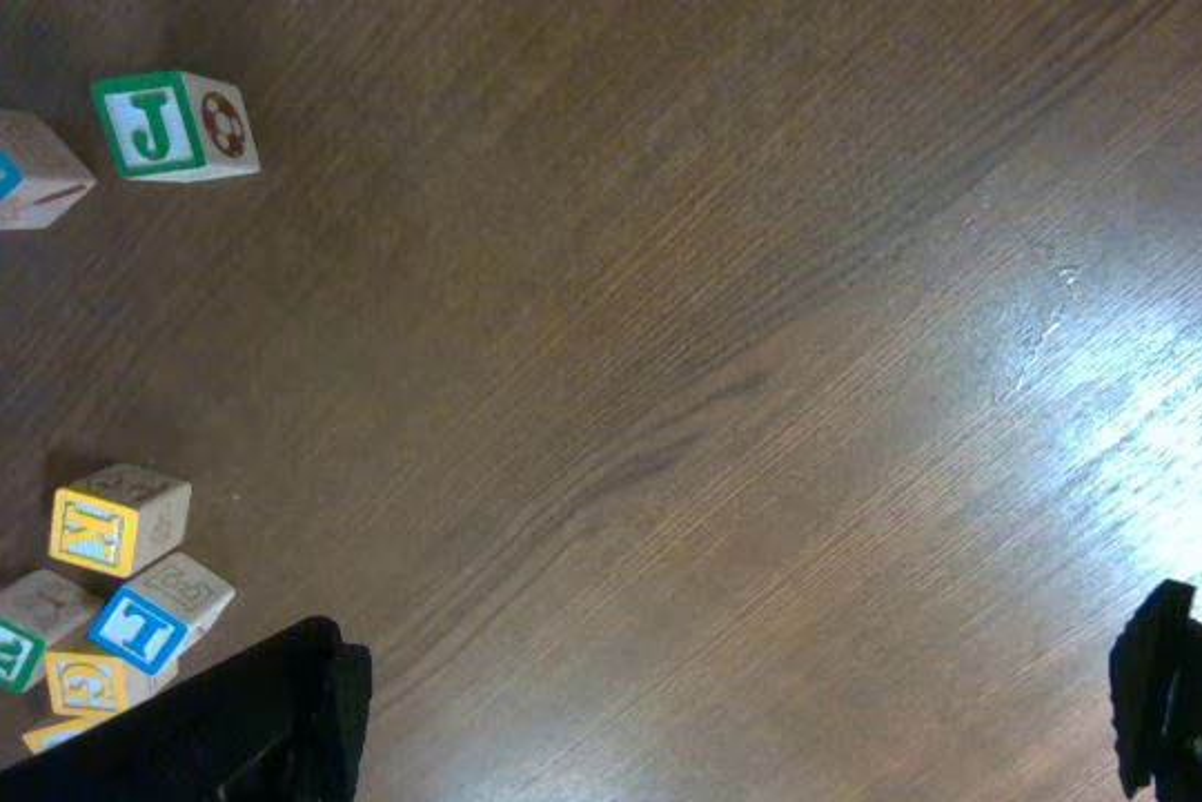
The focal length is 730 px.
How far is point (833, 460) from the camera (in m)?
0.298
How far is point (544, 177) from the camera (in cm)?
26.8
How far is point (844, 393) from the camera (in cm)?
29.1
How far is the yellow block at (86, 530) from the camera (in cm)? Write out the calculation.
Physical size ≈ 3.0 cm
Edge pixels: (54, 522), (133, 542)
Size in pixels = √((133 − 54)² + (542 − 522)²) = 81 px
Depth = focal length × physical size / size in pixels = 730 × 3.0 / 81 = 27.0 cm
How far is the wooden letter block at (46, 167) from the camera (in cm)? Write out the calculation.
Physical size ≈ 3.5 cm
Edge pixels: (46, 128), (46, 226)
Size in pixels = 226 − 128 = 98 px
Depth = focal length × physical size / size in pixels = 730 × 3.5 / 98 = 26.1 cm
